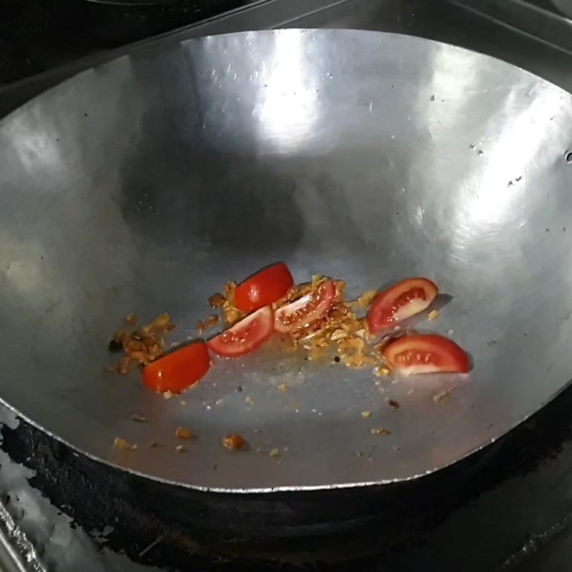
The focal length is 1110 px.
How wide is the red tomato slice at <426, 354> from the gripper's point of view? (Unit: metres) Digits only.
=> 0.025
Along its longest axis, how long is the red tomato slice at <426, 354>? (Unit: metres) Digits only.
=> 0.056
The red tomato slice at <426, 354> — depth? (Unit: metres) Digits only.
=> 0.722
